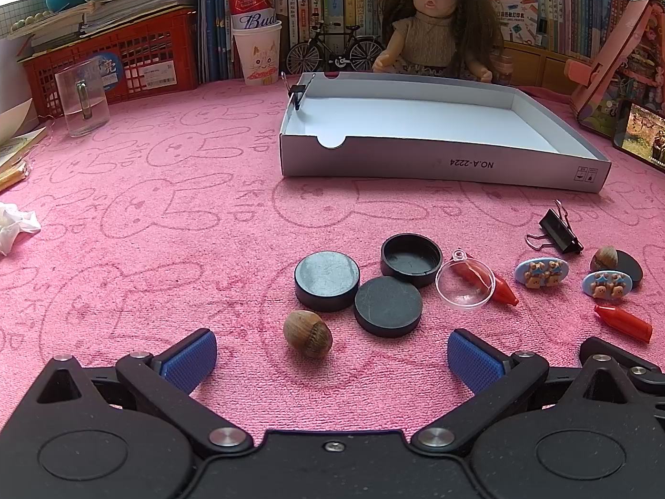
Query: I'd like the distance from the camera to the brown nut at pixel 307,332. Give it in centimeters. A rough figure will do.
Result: About 15 centimeters
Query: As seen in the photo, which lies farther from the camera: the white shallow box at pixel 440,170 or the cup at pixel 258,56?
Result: The cup
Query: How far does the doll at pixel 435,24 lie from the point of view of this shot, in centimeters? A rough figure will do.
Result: About 44 centimeters
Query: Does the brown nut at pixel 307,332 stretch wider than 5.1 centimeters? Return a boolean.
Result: False
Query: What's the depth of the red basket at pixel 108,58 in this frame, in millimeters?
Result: About 478 millimeters
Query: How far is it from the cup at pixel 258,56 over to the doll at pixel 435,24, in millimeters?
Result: About 273 millimeters
